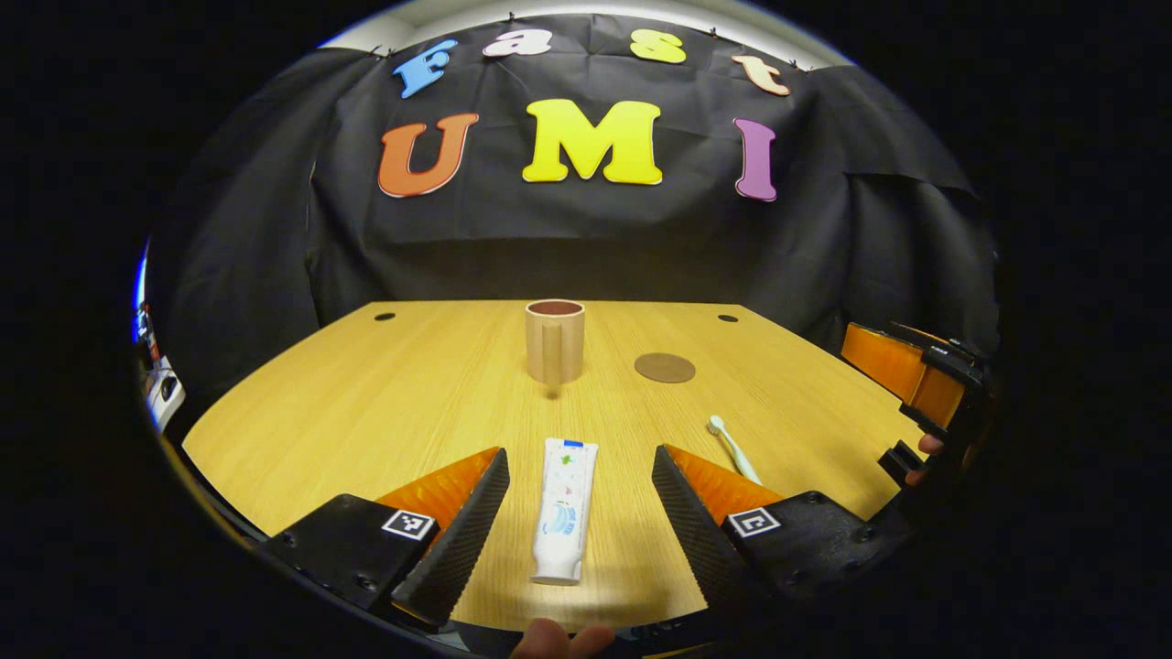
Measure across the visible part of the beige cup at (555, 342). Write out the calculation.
Real size ≈ 6.7 cm
Edges: (526, 342), (582, 342)
Apparent size = 582 - 526 = 56 px
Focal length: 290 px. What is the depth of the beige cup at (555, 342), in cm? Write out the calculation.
Distance = focal length · real size / apparent size = 290 · 6.7 / 56 = 34.7 cm
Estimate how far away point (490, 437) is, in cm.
24.8
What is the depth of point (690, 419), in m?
0.28
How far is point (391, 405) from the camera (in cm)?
27.2
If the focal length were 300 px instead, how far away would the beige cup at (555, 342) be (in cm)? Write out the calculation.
Distance = focal length · real size / apparent size = 300 · 6.7 / 56 = 35.9 cm
